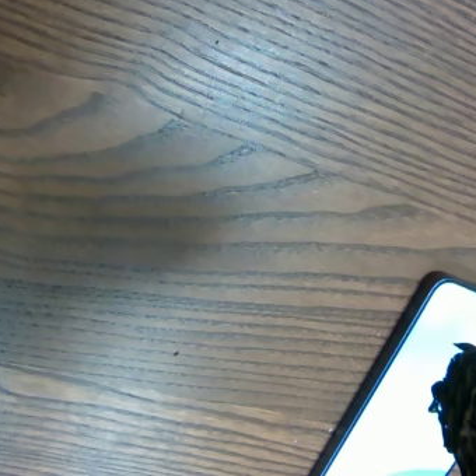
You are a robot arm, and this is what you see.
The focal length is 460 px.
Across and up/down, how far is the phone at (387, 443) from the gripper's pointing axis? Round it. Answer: It's 10 cm right and 14 cm down in the gripper's frame.
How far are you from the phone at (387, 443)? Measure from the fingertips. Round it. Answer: Close to 20 cm.
